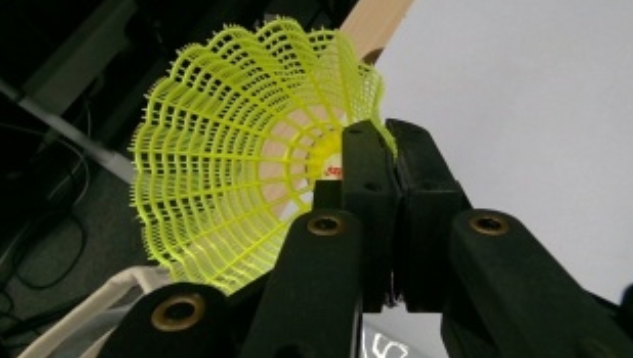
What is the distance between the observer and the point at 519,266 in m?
0.063

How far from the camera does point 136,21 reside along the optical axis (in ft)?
3.976

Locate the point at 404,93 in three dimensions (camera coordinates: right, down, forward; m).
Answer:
(0.091, -0.088, 0.446)

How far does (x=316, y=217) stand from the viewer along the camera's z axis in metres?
0.078

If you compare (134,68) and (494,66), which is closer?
(494,66)

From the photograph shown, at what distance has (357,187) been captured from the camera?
0.087 metres

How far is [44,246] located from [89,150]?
1.165 ft

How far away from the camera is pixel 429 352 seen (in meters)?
0.321

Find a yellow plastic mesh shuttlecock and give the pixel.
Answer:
(234, 174)

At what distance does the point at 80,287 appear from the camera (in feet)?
4.692

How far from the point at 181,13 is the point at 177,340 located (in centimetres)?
121.5

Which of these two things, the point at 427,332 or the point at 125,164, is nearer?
the point at 427,332

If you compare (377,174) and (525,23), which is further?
(525,23)

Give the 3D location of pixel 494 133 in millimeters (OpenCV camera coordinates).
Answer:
(159, -40, 383)

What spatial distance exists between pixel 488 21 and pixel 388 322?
0.320 m

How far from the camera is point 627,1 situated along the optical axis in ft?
1.282

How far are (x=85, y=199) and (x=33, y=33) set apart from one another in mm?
590

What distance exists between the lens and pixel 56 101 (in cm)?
141.8
